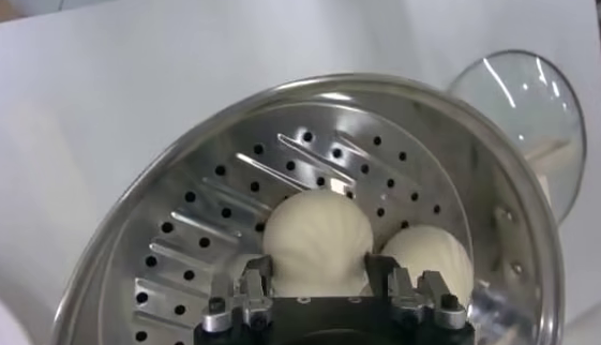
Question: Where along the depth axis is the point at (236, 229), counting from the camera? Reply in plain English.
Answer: The camera is separated from the point at (236, 229) by 0.232 m.

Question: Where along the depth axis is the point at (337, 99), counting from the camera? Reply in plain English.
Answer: The camera is separated from the point at (337, 99) by 0.245 m.

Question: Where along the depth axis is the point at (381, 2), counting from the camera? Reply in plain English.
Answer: The camera is separated from the point at (381, 2) by 0.422 m.

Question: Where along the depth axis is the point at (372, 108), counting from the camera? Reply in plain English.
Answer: The camera is separated from the point at (372, 108) by 0.253 m.

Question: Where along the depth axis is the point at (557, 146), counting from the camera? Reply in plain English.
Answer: The camera is separated from the point at (557, 146) by 0.433 m.

